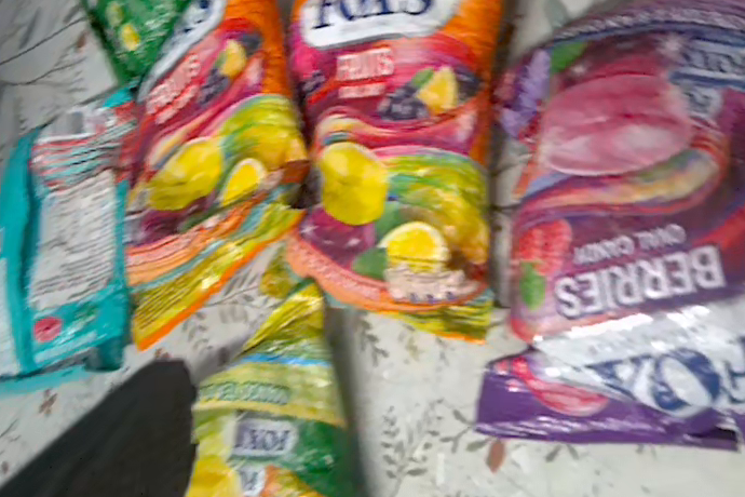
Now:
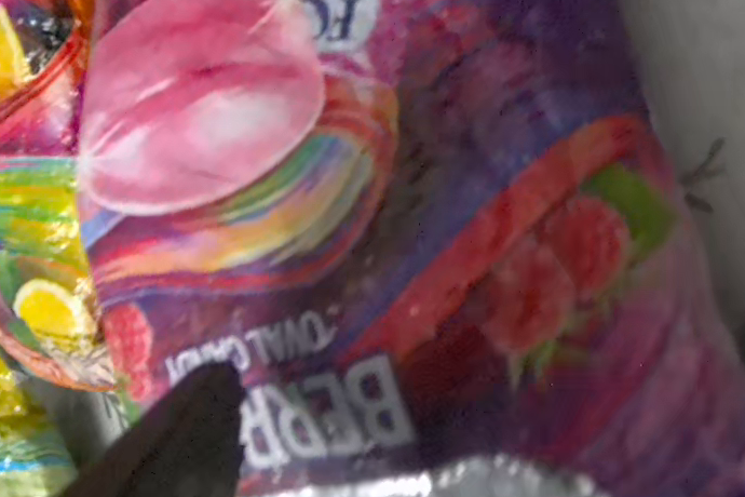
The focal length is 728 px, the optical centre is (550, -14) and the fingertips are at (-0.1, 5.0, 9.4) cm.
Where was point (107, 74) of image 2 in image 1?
[562, 110]
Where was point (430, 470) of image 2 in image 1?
[731, 293]
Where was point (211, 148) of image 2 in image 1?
[628, 149]
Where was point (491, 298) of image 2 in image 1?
out of view
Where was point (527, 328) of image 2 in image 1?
out of view
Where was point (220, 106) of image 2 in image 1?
[635, 131]
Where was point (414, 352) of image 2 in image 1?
[727, 245]
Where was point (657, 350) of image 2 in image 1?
out of view
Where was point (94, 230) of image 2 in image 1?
[544, 182]
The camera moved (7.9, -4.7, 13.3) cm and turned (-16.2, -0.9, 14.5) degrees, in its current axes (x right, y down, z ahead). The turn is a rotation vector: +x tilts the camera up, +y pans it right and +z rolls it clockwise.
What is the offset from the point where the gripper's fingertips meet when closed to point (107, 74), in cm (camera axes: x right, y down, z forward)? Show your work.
Same point in image 1: (562, 110)
Lens distortion: small
With the camera's turn undone = (562, 110) rotated by (16.2, 0.9, -14.5) degrees = (578, -104)
Disparity in x = 578 − 107 = 471 px
Pixels from centre = 578 − 550 = 28 px
Depth = (focal length × move right − pixels from centre × move ahead) ÷ disparity = (728 × 7.9 − 28 × 13.3) ÷ 471 = (5751.2 − 372.4) ÷ 471 = 5378.8 ÷ 471 = 11.4 cm
Right of the camera = (x − centre x) × depth ÷ focal length = (107 − 550) × 11.4 ÷ 728 = -6.9 cm
Down from the camera = (y − centre y) × depth ÷ focal length = (74 − (-14)) × 11.4 ÷ 728 = 1.4 cm
Offset = (right, down, depth) − fingertips = (-6.9, 1.4, 11.4) − (-0.1, 5.0, 9.4) = (-6.8, -3.6, 2.0) cm
Between the fingers? no
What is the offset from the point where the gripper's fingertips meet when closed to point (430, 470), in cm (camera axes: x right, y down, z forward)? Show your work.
Same point in image 1: (731, 293)
Lens distortion: small
With the camera's turn undone = (731, 293) rotated by (16.2, 0.9, -14.5) degrees = (773, 22)
Disparity in y = 22 − 470 = -448 px
Pixels from centre = 22 − (-14) = 36 px
Depth = (focal length × move down − pixels from centre × move ahead) ÷ disparity = (728 × (-4.7) − 36 × 13.3) ÷ (-448) = (-3421.6 − 478.8) ÷ (-448) = -3900.4 ÷ (-448) = 8.7 cm
Right of the camera ≈ -1.4 cm
Down from the camera ≈ 5.4 cm
Offset = (right, down, depth) − fingertips = (-1.4, 5.4, 8.7) − (-0.1, 5.0, 9.4) = (-1.3, 0.4, -0.7) cm
Between the fingers? yes
